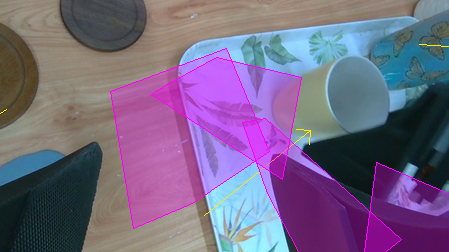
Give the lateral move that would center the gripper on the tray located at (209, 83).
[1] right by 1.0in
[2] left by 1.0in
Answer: [1]
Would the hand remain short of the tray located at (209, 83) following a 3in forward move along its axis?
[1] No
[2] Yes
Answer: [2]
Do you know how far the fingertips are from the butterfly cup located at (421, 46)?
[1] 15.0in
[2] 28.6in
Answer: [1]
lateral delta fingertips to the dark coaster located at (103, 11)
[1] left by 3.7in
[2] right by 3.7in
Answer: [1]
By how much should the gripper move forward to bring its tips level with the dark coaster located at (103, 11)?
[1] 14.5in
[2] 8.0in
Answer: [2]
